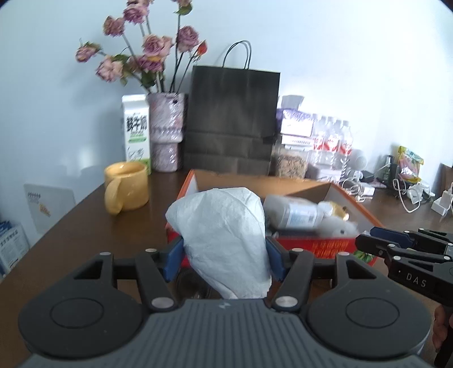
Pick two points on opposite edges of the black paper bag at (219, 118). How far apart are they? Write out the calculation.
Real size ≈ 25.0 cm
Opposite edges: (187, 115), (275, 125)
Size in the image = √((275 - 187)² + (125 - 115)²) = 89 px
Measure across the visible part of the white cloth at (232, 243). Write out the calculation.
Real size ≈ 5.2 cm
Opposite edges: (184, 249), (265, 240)
Size in the image = √((265 - 184)² + (249 - 240)²) = 81 px
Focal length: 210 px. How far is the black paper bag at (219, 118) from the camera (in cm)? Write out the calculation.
Distance from the camera = focal length × real size / size in the image = 210 × 25.0 / 89 = 59.0 cm
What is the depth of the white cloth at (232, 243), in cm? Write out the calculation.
Distance from the camera = focal length × real size / size in the image = 210 × 5.2 / 81 = 13.5 cm
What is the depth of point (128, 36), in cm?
54.6
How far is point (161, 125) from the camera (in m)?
0.56
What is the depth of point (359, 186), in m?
0.60
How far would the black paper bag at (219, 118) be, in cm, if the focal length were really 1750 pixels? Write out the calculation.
Distance from the camera = focal length × real size / size in the image = 1750 × 25.0 / 89 = 491.6 cm
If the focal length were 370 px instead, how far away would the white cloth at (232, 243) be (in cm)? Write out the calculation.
Distance from the camera = focal length × real size / size in the image = 370 × 5.2 / 81 = 23.8 cm
